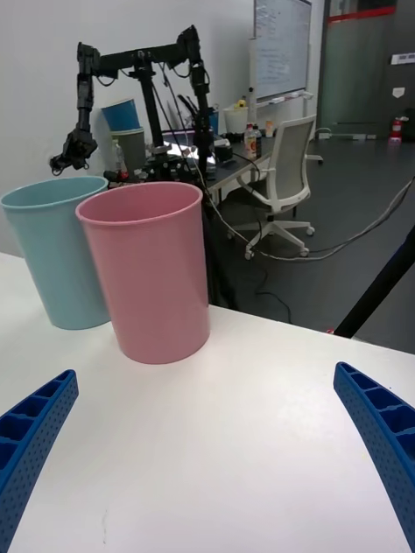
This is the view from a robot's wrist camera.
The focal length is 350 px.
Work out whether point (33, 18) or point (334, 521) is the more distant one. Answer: point (33, 18)
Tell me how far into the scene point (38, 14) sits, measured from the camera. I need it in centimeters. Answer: 157
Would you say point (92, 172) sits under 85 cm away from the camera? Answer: Nope
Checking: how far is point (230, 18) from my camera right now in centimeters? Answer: 307
